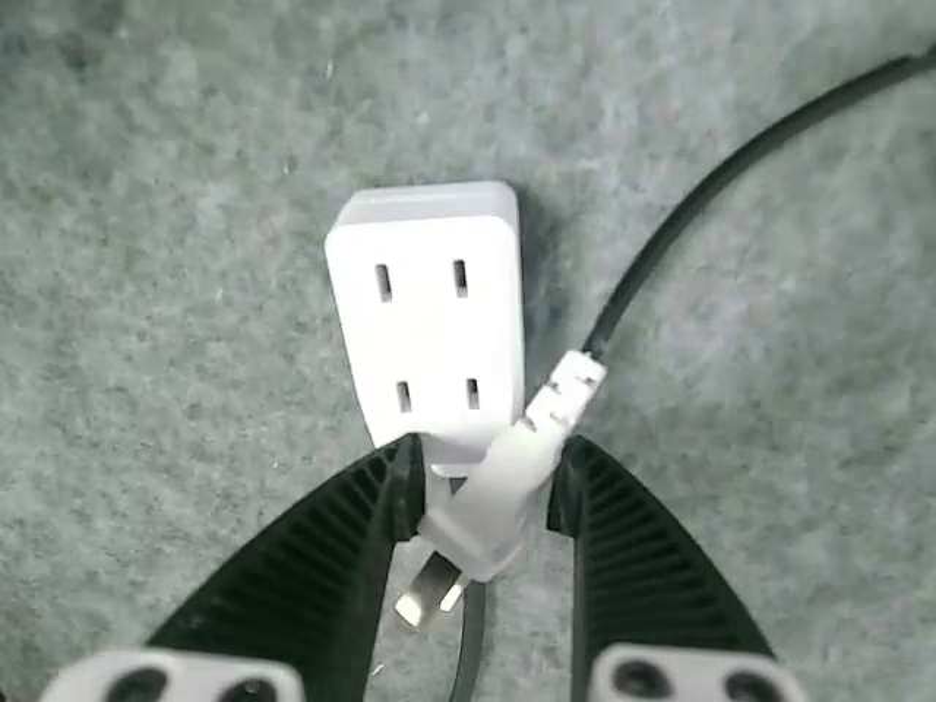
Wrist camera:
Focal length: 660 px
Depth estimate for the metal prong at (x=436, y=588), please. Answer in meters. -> ~0.124 meters
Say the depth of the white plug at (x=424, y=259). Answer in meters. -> ~0.097 meters
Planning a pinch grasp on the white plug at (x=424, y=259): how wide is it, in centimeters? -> ~2.8 centimeters
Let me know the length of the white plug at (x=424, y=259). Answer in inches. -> ~2.0 inches
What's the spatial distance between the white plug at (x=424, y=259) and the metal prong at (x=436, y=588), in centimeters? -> ~6.4 centimeters
